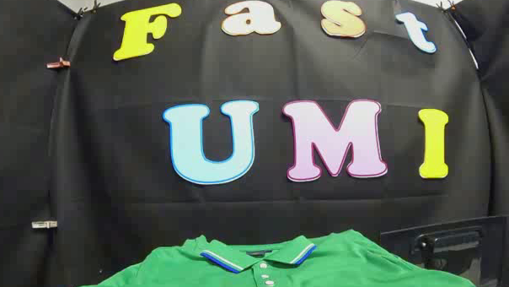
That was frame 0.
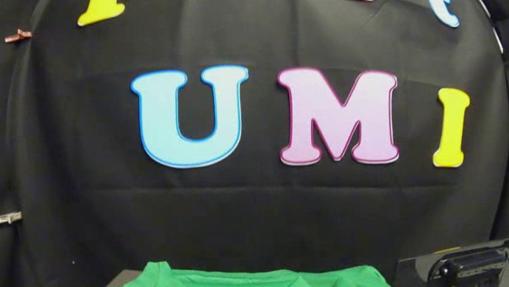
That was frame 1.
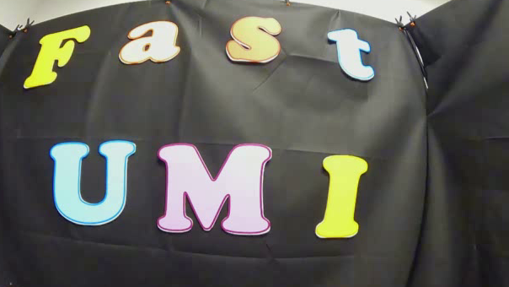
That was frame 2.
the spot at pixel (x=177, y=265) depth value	766 millimeters.
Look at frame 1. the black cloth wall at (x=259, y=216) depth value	767 millimeters.
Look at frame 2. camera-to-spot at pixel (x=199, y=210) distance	816 millimeters.
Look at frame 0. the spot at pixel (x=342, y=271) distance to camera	284 millimeters.
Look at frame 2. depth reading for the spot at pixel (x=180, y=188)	828 millimeters.
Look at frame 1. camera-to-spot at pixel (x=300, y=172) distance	776 millimeters.
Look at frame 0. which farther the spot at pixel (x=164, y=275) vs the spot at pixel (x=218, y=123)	The spot at pixel (x=218, y=123).
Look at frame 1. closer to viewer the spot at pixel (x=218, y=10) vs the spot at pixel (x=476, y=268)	The spot at pixel (x=476, y=268).
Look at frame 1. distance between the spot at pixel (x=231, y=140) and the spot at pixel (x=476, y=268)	677 millimeters.
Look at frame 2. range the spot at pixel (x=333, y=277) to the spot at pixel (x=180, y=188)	596 millimeters.
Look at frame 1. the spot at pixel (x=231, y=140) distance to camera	762 millimeters.
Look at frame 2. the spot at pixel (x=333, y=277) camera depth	768 millimeters.
